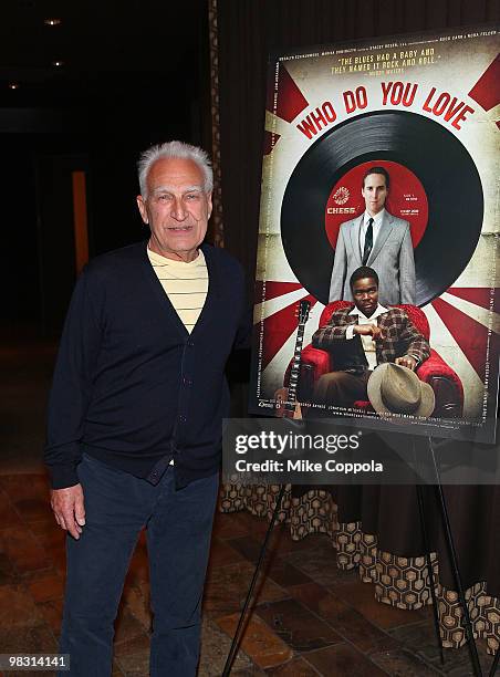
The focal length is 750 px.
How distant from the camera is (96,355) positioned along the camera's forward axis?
169 cm

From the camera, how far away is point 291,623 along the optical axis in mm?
2521

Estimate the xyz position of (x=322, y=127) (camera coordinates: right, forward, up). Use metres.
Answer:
(0.20, 2.09, 0.58)

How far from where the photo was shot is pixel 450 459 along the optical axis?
2316 mm

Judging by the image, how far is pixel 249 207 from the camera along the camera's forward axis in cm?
332

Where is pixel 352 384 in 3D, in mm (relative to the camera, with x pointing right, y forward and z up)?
(273, 2016, -123)

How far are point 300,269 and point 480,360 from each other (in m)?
0.57

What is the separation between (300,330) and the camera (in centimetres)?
213

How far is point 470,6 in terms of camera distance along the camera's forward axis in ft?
7.34

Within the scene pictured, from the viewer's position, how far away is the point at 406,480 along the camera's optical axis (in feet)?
8.52

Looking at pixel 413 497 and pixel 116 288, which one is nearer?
pixel 116 288

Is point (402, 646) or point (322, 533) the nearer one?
point (402, 646)

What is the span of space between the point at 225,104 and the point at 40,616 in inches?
88.1

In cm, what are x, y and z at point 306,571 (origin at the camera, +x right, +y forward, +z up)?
(22, 293, -90)

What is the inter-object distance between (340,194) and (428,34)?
453 millimetres

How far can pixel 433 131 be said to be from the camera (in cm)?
191

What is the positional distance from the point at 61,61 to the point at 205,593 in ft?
17.5

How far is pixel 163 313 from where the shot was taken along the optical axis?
1678 mm

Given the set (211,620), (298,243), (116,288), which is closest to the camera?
(116,288)

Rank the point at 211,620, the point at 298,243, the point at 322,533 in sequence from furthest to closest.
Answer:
the point at 322,533
the point at 211,620
the point at 298,243

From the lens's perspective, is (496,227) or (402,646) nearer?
(496,227)

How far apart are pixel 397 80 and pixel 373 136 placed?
152 mm

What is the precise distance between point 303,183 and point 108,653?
1325 mm
